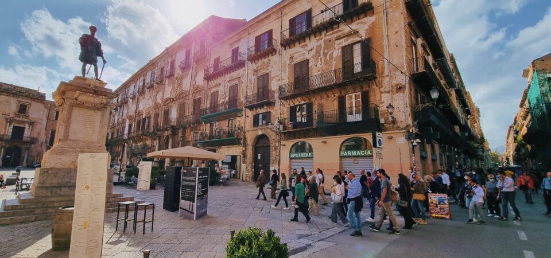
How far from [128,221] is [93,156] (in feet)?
12.2

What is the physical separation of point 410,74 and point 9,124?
2059 inches

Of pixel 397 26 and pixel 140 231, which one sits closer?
pixel 140 231

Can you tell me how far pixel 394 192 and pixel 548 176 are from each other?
702 centimetres

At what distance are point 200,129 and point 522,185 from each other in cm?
2631

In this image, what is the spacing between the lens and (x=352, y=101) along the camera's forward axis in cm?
1566

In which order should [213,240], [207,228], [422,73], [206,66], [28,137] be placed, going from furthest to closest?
[28,137], [206,66], [422,73], [207,228], [213,240]

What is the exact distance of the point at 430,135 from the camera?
1320 cm

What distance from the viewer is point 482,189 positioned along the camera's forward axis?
7559 mm

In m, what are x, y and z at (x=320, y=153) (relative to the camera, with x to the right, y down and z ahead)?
(3.14, 1.74, 16.52)

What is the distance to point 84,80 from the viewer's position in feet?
26.6

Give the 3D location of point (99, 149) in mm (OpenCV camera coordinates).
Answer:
(-5830, 694, 7848)

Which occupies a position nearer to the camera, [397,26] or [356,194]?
[356,194]

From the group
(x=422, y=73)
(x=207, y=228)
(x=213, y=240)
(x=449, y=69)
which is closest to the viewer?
(x=213, y=240)

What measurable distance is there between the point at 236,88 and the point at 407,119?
16.0 meters

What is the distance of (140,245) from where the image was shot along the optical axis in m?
4.76

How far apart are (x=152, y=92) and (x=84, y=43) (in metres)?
30.3

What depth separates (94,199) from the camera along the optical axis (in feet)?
12.2

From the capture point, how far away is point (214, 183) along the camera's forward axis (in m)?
18.2

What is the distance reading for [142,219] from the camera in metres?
6.55

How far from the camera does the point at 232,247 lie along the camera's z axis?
10.0 ft

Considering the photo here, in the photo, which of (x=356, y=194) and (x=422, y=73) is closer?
(x=356, y=194)

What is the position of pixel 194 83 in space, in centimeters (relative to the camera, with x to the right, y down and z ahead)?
(-994, -551, 2897)
